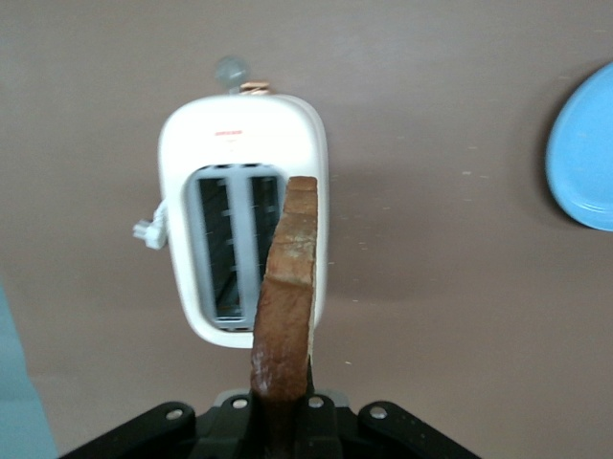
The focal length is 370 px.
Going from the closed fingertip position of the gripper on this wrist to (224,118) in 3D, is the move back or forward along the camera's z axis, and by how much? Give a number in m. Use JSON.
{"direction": "forward", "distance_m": 0.107}

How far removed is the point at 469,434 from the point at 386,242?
1.139 ft

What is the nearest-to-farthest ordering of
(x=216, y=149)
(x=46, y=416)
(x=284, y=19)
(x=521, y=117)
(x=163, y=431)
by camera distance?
1. (x=163, y=431)
2. (x=216, y=149)
3. (x=284, y=19)
4. (x=521, y=117)
5. (x=46, y=416)

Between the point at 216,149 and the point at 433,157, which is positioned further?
the point at 433,157

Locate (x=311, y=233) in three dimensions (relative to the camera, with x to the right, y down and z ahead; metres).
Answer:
(0.001, 0.000, 0.157)

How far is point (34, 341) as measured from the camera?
53.0 cm

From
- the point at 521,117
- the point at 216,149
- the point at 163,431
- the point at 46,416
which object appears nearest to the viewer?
the point at 163,431

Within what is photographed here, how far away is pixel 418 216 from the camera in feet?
1.506

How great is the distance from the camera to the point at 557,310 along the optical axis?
495 mm

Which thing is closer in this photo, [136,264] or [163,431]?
[163,431]

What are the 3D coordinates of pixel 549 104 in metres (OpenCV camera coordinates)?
(0.270, -0.145, 0.414)

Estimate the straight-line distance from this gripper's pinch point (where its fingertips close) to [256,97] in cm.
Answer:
20.1

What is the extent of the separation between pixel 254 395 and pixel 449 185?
0.390 metres

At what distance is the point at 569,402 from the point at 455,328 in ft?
0.724

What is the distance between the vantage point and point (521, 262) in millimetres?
475

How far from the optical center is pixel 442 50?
15.73 inches

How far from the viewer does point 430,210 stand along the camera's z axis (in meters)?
0.456

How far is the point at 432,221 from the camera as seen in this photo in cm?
46.1

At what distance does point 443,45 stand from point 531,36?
0.302 ft

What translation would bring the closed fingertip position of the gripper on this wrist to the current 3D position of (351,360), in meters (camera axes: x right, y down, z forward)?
(0.069, 0.120, 0.364)

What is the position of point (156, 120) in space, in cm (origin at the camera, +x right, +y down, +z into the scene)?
(-17.8, -13.1, 42.8)

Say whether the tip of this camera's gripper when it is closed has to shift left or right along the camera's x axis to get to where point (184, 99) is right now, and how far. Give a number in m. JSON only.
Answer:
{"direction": "left", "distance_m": 0.132}

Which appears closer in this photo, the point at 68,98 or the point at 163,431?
the point at 163,431

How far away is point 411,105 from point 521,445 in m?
0.541

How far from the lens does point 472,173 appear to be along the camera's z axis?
17.34 inches

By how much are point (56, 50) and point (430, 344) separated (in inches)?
23.04

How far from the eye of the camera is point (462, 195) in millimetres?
449
